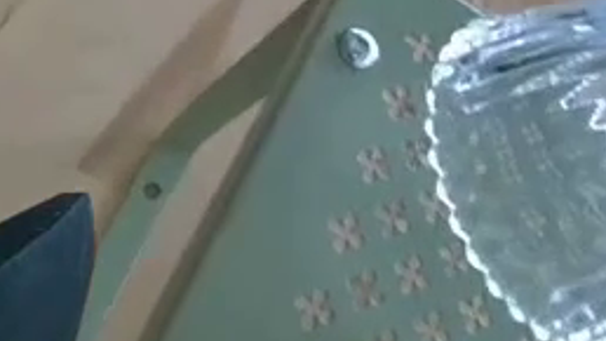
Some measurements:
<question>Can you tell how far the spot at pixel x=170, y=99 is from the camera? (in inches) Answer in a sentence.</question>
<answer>The spot at pixel x=170, y=99 lies at roughly 12.2 inches from the camera.</answer>
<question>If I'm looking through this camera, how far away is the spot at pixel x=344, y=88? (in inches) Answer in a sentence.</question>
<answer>The depth of the spot at pixel x=344, y=88 is 6.3 inches.</answer>
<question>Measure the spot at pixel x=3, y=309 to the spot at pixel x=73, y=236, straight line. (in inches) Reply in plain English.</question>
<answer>Straight-line distance, the spot at pixel x=3, y=309 to the spot at pixel x=73, y=236: 0.7 inches.</answer>
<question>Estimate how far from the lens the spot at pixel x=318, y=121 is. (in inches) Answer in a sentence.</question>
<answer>From the viewpoint of this photo, the spot at pixel x=318, y=121 is 6.1 inches away.</answer>
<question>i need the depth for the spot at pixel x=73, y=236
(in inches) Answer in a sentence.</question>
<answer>The spot at pixel x=73, y=236 sits 3.9 inches from the camera.</answer>
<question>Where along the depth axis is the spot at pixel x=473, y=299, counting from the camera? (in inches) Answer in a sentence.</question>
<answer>The camera sees the spot at pixel x=473, y=299 at a depth of 6.2 inches.</answer>
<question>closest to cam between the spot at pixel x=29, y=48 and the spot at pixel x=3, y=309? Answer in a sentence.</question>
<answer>Between the spot at pixel x=29, y=48 and the spot at pixel x=3, y=309, the one closer to the camera is the spot at pixel x=3, y=309.</answer>
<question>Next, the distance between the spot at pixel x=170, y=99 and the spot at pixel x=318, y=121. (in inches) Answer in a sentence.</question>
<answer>Between the spot at pixel x=170, y=99 and the spot at pixel x=318, y=121, the distance is 6.6 inches.</answer>
